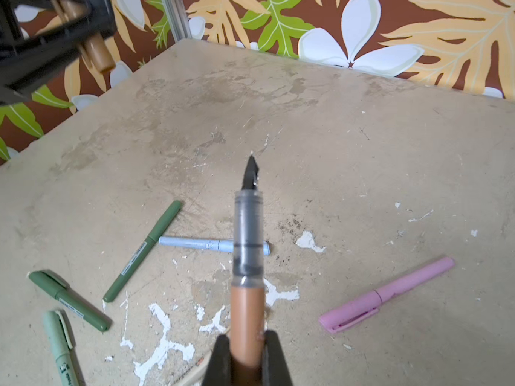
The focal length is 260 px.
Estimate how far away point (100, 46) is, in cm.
16.8
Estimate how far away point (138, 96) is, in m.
0.545
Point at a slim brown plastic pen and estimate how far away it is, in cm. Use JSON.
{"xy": [248, 287], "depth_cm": 8.8}
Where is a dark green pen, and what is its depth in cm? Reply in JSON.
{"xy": [176, 206], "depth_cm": 33.7}
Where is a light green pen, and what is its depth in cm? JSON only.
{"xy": [60, 344], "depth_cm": 26.0}
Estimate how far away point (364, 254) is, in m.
0.265
